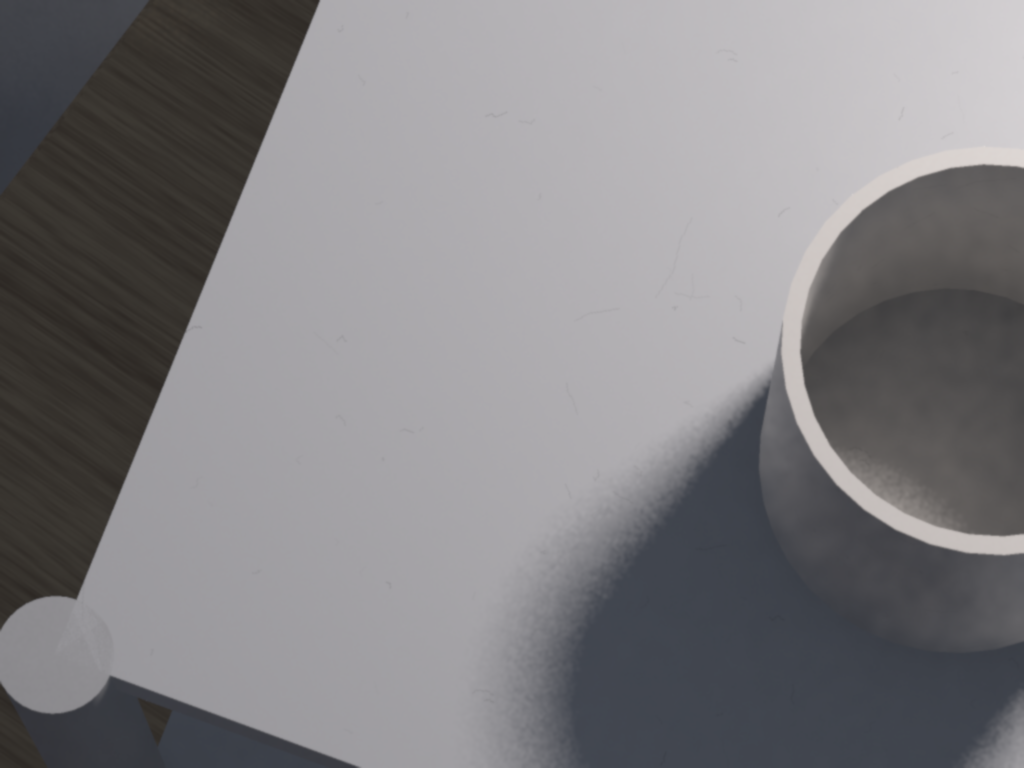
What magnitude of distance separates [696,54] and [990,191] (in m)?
0.089

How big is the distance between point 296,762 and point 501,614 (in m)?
0.167

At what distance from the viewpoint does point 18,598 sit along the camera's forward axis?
1.319m

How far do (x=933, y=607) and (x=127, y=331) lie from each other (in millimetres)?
594

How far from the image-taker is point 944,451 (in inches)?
32.04

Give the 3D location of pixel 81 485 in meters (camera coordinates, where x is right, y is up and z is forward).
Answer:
(-0.124, -0.029, 1.328)

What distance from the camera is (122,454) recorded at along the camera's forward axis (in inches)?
52.37

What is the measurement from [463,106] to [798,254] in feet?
0.217

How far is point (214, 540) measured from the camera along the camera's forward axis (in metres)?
0.814

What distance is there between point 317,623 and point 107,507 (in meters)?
0.522

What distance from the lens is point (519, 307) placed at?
0.825 metres

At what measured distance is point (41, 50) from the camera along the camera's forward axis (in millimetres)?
2366

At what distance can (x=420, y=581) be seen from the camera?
2.664ft

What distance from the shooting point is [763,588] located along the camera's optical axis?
81.1 cm

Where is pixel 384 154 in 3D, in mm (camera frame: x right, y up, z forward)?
(-23, 41, 833)

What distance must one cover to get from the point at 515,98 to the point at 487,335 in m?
0.045

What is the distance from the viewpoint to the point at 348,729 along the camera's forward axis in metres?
0.805

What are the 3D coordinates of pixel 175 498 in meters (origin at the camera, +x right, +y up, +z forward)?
(-0.059, -0.020, 0.816)
